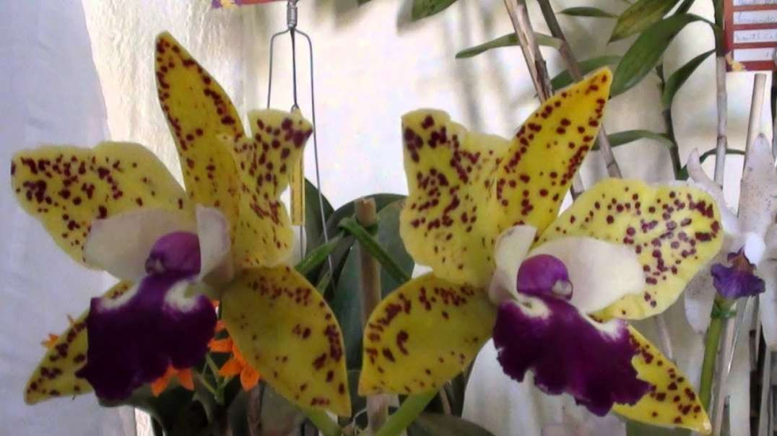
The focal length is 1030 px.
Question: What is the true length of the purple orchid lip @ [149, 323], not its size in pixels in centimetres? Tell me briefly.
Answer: Estimated 5.9cm.

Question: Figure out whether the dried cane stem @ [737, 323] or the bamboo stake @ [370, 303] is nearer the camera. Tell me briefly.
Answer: Going with the bamboo stake.

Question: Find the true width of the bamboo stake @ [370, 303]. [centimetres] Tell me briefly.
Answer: About 0.7cm across.

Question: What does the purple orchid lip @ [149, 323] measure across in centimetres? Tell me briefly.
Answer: 4.1cm

